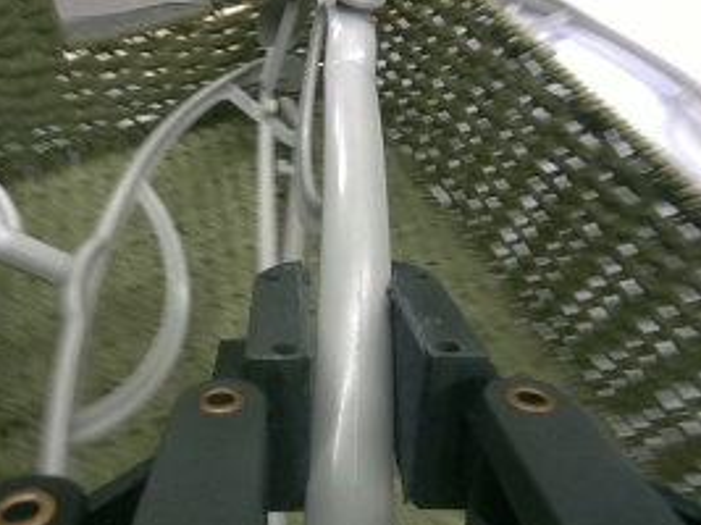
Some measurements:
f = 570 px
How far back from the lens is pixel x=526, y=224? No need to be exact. 27 centimeters
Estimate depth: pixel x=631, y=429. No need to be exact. 25 centimeters
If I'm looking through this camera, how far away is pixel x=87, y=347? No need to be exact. 26 centimeters
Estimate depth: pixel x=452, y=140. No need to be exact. 30 centimeters
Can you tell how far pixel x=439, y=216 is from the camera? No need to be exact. 33 centimeters
